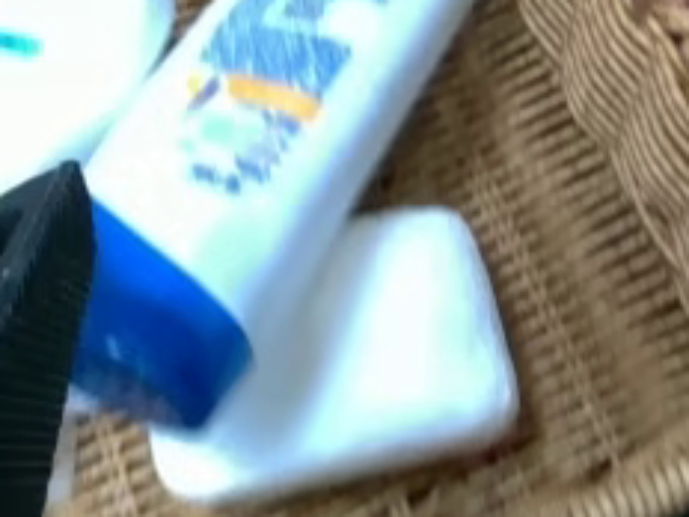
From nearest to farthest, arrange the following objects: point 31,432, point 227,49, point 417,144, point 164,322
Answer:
point 31,432
point 164,322
point 227,49
point 417,144

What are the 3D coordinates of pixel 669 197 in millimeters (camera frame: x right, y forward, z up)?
(82, 239, 15)

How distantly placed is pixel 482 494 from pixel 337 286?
6.3 centimetres

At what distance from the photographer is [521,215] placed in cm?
26.9

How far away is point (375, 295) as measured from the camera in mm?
232

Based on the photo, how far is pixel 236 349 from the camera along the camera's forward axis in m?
0.205

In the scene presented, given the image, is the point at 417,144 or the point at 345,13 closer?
the point at 345,13

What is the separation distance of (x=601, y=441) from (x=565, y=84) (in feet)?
0.330

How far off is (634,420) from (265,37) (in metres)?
0.133

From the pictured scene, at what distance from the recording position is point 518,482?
24.0 centimetres

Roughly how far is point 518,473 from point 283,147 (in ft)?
0.329

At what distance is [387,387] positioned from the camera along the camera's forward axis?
0.227 m

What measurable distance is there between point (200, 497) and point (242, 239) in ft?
0.207

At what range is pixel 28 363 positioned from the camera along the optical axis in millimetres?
99

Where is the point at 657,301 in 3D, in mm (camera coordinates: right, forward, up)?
(83, 254, -11)

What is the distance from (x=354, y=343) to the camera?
229 mm

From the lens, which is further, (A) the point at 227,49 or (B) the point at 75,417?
(B) the point at 75,417

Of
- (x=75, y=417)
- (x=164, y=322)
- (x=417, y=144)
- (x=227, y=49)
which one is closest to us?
(x=164, y=322)

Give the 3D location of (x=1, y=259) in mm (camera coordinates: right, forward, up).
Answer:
(-35, 99, 0)

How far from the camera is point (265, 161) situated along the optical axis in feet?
0.700

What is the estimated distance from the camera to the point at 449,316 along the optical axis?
0.759 feet

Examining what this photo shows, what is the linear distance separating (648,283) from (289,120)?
0.357ft
